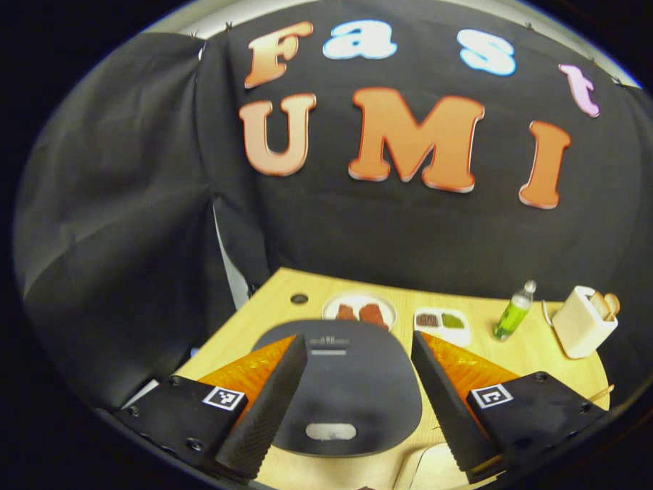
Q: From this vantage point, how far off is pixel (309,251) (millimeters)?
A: Approximately 831 mm.
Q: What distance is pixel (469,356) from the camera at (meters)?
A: Its depth is about 0.096 m.
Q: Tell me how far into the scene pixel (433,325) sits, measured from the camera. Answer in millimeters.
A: Approximately 530 mm.
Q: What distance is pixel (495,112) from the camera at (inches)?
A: Somewhere near 14.6 in.
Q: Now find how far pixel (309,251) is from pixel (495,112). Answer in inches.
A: Close to 30.9 in.
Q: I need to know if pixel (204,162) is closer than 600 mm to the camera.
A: nope
